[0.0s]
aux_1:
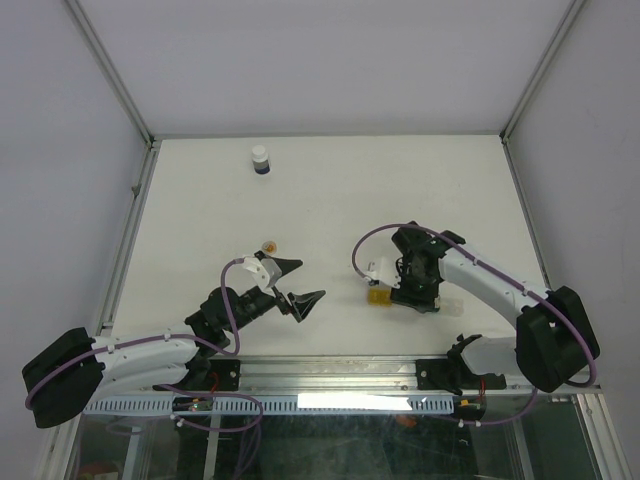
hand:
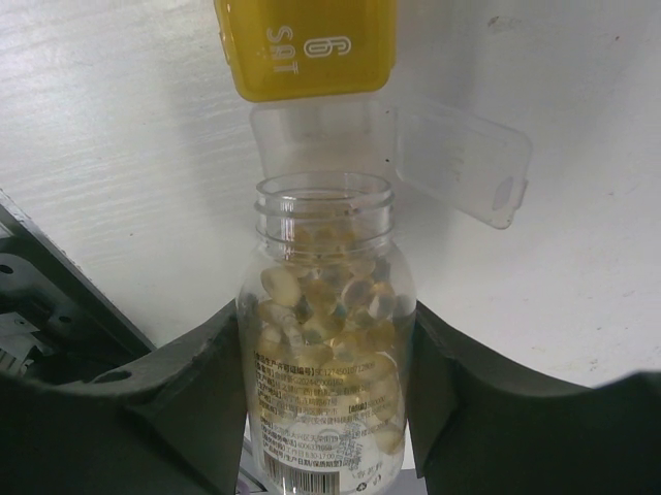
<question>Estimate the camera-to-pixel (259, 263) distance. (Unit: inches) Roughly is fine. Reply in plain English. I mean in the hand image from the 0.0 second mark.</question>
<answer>It's 4 in away.</answer>
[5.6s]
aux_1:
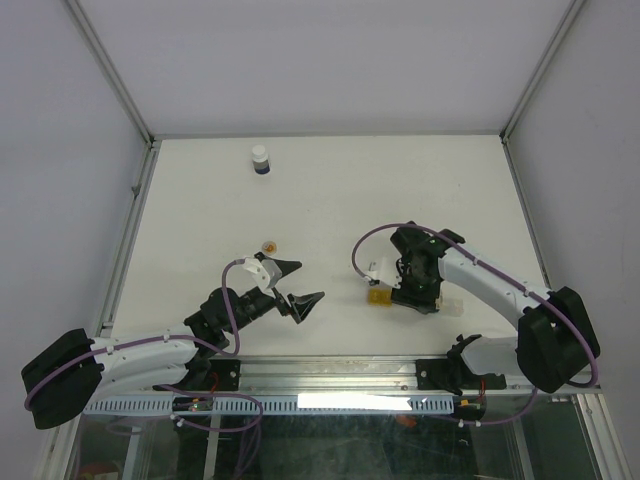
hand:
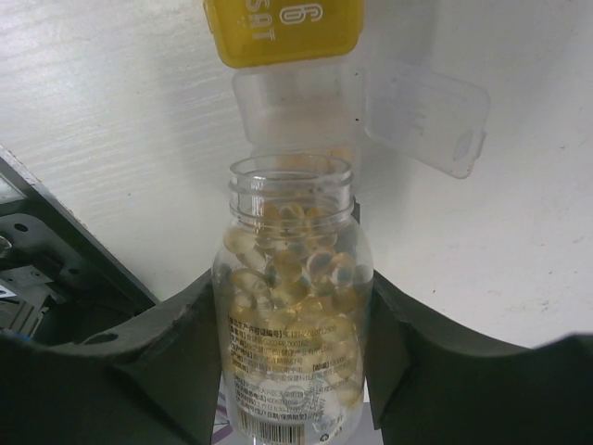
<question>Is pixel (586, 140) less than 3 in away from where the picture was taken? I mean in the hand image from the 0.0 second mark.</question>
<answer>No</answer>
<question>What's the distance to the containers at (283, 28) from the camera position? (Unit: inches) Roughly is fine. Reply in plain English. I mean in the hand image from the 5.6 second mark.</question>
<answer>4 in or so.</answer>
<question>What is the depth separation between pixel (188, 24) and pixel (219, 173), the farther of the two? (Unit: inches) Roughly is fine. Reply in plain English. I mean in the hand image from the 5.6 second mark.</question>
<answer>Pixel (219, 173) sits 2 in further back.</answer>
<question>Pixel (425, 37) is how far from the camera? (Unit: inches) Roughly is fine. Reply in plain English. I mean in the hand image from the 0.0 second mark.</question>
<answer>5 in, roughly.</answer>
